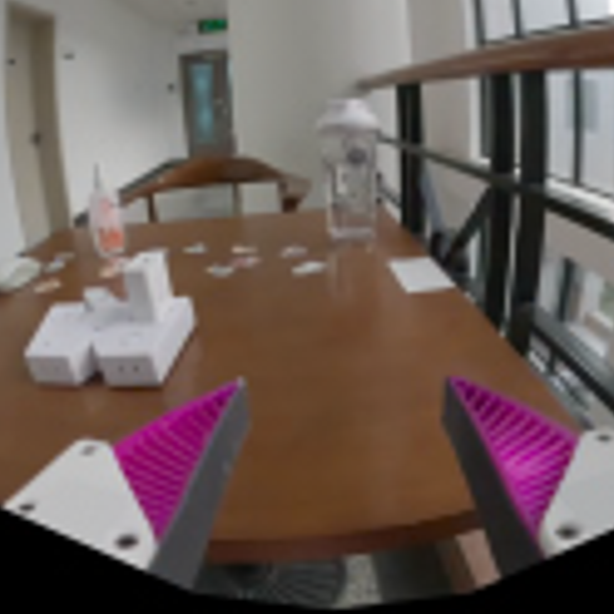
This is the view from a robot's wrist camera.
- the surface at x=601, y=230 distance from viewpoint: 0.418 m
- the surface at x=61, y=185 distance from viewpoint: 3.477 m
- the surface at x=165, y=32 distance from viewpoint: 6.262 m
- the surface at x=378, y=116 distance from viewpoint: 1.563 m
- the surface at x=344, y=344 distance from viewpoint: 0.392 m
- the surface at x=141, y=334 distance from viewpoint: 0.357 m
